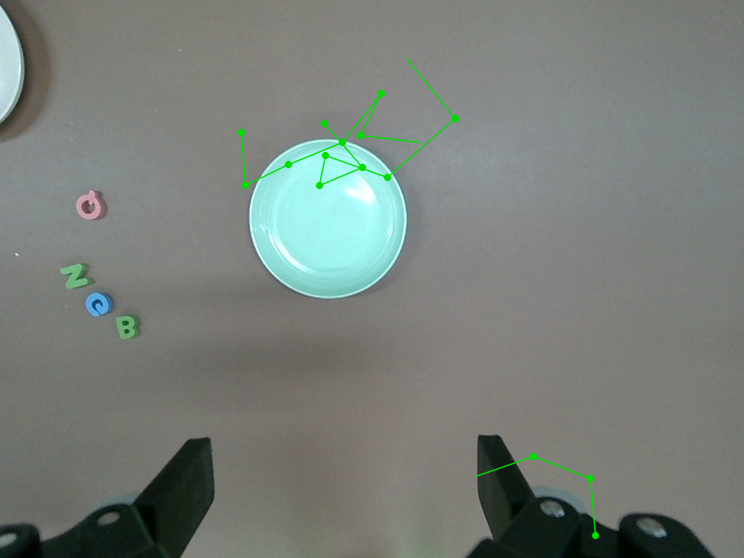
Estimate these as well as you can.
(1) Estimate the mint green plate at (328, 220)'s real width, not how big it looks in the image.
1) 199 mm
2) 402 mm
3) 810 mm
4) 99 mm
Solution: 1
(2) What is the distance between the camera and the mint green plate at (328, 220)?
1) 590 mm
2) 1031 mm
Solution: 1
